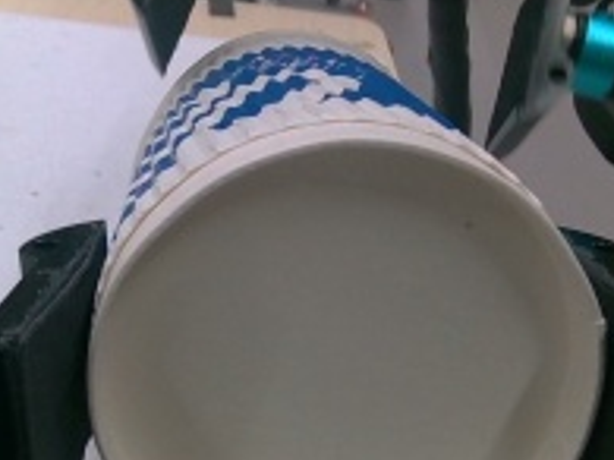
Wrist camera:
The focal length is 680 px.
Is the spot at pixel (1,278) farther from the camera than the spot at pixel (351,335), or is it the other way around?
For the spot at pixel (1,278) versus the spot at pixel (351,335), the deeper object is the spot at pixel (1,278).
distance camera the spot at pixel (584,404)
In this image, the depth of the spot at pixel (584,404) is roughly 8.7 centimetres.
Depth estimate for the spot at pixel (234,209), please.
The camera sees the spot at pixel (234,209) at a depth of 7.7 centimetres.
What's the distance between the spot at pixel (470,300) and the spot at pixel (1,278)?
The vector from the spot at pixel (470,300) to the spot at pixel (1,278) has a length of 23.2 centimetres.
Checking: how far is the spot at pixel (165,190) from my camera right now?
In this image, the depth of the spot at pixel (165,190) is roughly 8.0 centimetres.
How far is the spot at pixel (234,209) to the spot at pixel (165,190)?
The distance of the spot at pixel (234,209) from the spot at pixel (165,190) is about 0.9 centimetres.
